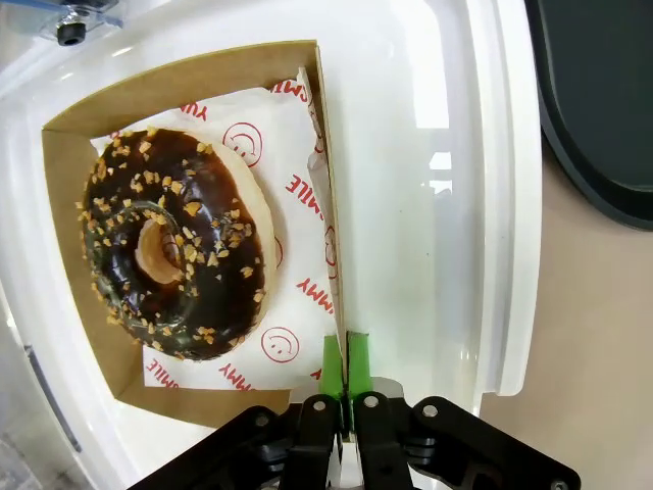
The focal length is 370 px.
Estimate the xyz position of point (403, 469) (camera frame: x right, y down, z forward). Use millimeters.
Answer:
(17, 49, 72)

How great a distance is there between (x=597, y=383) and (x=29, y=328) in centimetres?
34.7

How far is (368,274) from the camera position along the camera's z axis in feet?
0.46

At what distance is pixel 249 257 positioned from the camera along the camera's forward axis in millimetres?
121

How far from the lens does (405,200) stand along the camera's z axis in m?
0.13

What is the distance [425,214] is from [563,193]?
2.22 inches

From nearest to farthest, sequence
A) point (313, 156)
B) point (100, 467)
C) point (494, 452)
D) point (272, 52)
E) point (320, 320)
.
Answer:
point (494, 452) → point (272, 52) → point (313, 156) → point (320, 320) → point (100, 467)

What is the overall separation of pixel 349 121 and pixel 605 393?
175 mm

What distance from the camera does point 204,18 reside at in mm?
123

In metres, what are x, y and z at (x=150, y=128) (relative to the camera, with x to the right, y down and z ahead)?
(-0.064, -0.044, 0.119)

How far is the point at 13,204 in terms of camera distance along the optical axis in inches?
7.26

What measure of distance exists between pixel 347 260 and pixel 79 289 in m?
0.13

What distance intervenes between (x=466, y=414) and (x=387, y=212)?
7.4cm

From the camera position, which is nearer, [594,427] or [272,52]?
[272,52]

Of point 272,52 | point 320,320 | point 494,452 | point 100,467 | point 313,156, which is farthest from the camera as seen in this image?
point 100,467

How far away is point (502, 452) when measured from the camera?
7.5cm

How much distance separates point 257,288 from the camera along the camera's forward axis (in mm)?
127

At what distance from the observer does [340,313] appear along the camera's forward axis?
0.13 m

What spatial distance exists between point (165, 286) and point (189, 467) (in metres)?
0.08

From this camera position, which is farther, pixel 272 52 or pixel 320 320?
pixel 320 320

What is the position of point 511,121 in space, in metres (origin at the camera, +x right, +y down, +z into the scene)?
(0.056, -0.039, 0.098)

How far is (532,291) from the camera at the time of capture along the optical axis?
11.0 centimetres
